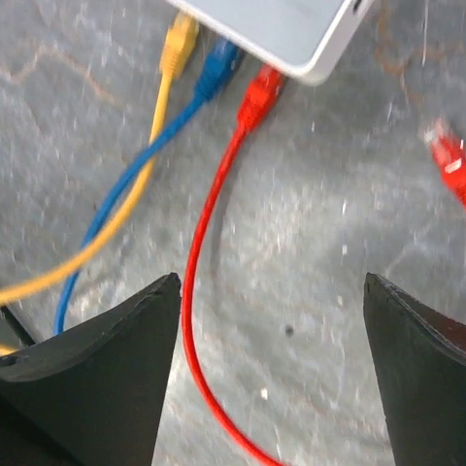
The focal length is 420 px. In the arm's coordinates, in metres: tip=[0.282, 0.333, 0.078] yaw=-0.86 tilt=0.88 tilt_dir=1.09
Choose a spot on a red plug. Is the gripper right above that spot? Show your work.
Red plug: at (263, 91)
Where the gripper would land: (329, 257)
Error right in the picture ≈ -0.029 m
Error up in the picture ≈ 0.082 m
Picture right, in the arm's axes = (cos(yaw), sin(yaw)) = (cos(-0.86), sin(-0.86)) = (0.652, -0.758)
Picture up, in the arm's axes = (-sin(yaw), cos(yaw)) = (0.758, 0.652)
Move = error right * picture right + error up * picture up = -0.029 * (0.652, -0.758) + 0.082 * (0.758, 0.652) = (0.043, 0.075) m
Target = tip + move = (0.282, 0.333) + (0.043, 0.075) = (0.325, 0.408) m
Distance to move = sqrt(0.043^2 + 0.075^2) = 0.086 m
Lined up (within 0.02 m)? 0.086 >= 0.02, so no
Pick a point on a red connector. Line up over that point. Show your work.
Red connector: at (460, 170)
Where the gripper would land: (329, 257)
Error right in the picture ≈ 0.060 m
Error up in the picture ≈ 0.042 m
Picture right, in the arm's axes = (cos(yaw), sin(yaw)) = (cos(-0.86), sin(-0.86)) = (0.652, -0.758)
Picture up, in the arm's axes = (-sin(yaw), cos(yaw)) = (0.758, 0.652)
Move = error right * picture right + error up * picture up = 0.060 * (0.652, -0.758) + 0.042 * (0.758, 0.652) = (0.071, -0.018) m
Target = tip + move = (0.282, 0.333) + (0.071, -0.018) = (0.353, 0.315) m
Distance to move = sqrt(0.071^2 + (-0.018)^2) = 0.073 m
Lined up already (within 0.02 m)? 0.073 >= 0.02, so no
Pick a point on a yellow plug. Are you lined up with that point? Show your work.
Yellow plug: at (183, 31)
Where the gripper would land: (329, 257)
Error right in the picture ≈ -0.075 m
Error up in the picture ≈ 0.117 m
Picture right, in the arm's axes = (cos(yaw), sin(yaw)) = (cos(-0.86), sin(-0.86)) = (0.652, -0.758)
Picture up, in the arm's axes = (-sin(yaw), cos(yaw)) = (0.758, 0.652)
Move = error right * picture right + error up * picture up = -0.075 * (0.652, -0.758) + 0.117 * (0.758, 0.652) = (0.040, 0.133) m
Target = tip + move = (0.282, 0.333) + (0.040, 0.133) = (0.322, 0.466) m
Distance to move = sqrt(0.040^2 + 0.133^2) = 0.139 m
Lined up (within 0.02 m)? 0.139 >= 0.02, so no
